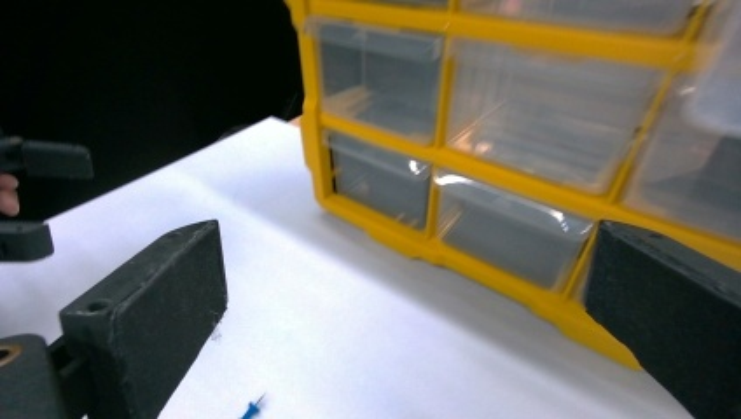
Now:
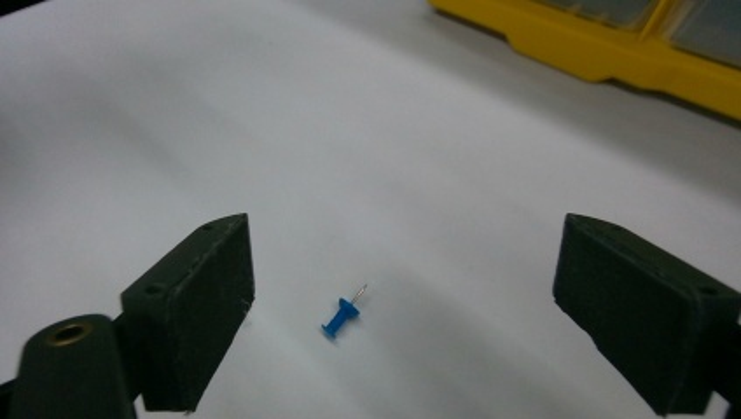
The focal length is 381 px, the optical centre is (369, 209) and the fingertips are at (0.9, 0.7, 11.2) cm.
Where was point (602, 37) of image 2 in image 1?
[409, 237]
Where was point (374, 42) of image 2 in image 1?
[288, 235]
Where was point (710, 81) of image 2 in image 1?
[460, 263]
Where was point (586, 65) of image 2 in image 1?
[406, 249]
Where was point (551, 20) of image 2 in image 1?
[384, 225]
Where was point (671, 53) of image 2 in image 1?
[443, 247]
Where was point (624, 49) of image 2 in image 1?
[419, 244]
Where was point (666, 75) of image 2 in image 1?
[441, 259]
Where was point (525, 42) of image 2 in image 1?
[374, 235]
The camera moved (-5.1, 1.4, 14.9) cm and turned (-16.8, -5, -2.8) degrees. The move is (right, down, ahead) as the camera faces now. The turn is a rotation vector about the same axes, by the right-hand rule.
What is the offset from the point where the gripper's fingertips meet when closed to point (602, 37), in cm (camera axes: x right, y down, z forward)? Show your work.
In image 1: (409, 237)
Lens distortion: small
Corrected for the turn = (409, 237) rotated by (16.8, 5, 2.8) degrees = (446, 126)
Disparity in x = 446 - 602 = -156 px
Pixels from centre = 446 - 369 = 77 px
Depth = (focal length * move right - pixels from centre * move ahead) / disparity = (381 * (-5.1) - 77 * 14.9) / (-156) = (-1943.1 - 1147.3) / (-156) = -3090.4 / (-156) = 19.8 cm
Right of the camera = (x - centre x) * depth / focal length = (602 - 369) * 19.8 / 381 = 12.1 cm
Down from the camera = (y - centre y) * depth / focal length = (37 - 209) * 19.8 / 381 = -8.9 cm
Offset = (right, down, depth) - fingertips = (12.1, -8.9, 19.8) - (0.9, 0.7, 11.2) = (11.2, -9.6, 8.6) cm
Between the fingers? no
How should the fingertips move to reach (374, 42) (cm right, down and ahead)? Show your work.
In image 1: (288, 235)
Lens distortion: small
Corrected for the turn = (288, 235) rotated by (16.8, 5, 2.8) degrees = (322, 119)
Disparity in y = 119 - 42 = 77 px
Pixels from centre = 119 - 209 = -90 px
Depth = (focal length * move down - pixels from centre * move ahead) / disparity = (381 * 1.4 - (-90) * 14.9) / 77 = (533.4 - (-1341)) / 77 = 1874.4 / 77 = 24.3 cm
Right of the camera = (x - centre x) * depth / focal length = (374 - 369) * 24.3 / 381 = 0.3 cm
Down from the camera = (y - centre y) * depth / focal length = (42 - 209) * 24.3 / 381 = -10.7 cm
Offset = (right, down, depth) - fingertips = (0.3, -10.7, 24.3) - (0.9, 0.7, 11.2) = (-0.6, -11.4, 13.1) cm
Between the fingers? no
